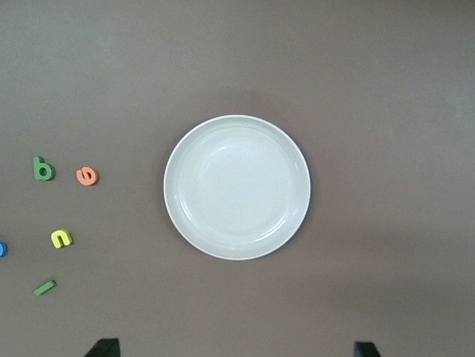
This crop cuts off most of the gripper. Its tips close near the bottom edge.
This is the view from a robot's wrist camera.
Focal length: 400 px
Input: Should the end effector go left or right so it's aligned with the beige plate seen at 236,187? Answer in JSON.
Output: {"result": "left"}
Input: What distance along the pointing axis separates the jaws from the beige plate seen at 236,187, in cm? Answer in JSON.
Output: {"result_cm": 40.0}
